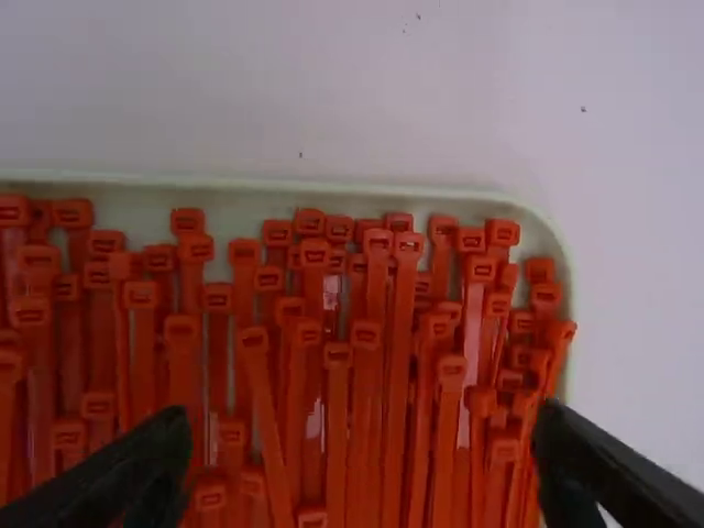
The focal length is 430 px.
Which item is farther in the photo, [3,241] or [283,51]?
[283,51]

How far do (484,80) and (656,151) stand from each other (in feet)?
0.260

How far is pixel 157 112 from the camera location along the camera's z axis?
0.435ft

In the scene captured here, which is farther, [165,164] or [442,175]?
[442,175]

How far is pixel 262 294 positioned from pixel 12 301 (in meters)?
0.066

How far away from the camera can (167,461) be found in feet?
0.265

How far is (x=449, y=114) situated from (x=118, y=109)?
108mm

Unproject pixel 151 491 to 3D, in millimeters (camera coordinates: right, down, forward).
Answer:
(-39, 42, 80)

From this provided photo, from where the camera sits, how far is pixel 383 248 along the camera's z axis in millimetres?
138

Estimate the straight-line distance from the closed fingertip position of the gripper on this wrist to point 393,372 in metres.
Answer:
0.049

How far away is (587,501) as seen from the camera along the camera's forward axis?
0.078m

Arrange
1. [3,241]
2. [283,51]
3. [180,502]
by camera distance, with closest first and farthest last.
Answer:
[180,502] < [3,241] < [283,51]

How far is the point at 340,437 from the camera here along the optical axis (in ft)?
0.461

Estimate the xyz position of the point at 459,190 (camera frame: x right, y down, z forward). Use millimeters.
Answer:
(32, -26, 143)

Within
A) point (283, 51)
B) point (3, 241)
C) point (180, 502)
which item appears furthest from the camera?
point (283, 51)

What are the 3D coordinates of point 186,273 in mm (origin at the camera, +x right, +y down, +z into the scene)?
(-53, 2, 130)

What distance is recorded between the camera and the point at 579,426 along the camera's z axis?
0.077 m

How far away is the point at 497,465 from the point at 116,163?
0.162 m

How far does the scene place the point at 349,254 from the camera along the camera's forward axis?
0.141 metres

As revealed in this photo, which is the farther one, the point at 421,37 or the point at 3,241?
the point at 421,37

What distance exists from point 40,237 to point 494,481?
0.166 metres

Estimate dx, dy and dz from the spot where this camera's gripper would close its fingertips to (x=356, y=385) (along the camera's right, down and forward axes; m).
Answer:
(-0.002, 0.004, 0.046)

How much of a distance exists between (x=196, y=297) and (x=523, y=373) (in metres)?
0.114

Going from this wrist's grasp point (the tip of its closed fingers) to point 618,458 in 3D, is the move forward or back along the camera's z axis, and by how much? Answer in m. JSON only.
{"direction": "back", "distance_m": 0.029}

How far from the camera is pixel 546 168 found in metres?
0.162

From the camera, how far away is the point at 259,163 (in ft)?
0.455

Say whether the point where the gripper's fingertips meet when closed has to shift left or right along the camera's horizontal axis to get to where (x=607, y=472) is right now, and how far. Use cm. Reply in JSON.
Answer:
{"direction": "right", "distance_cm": 3.8}
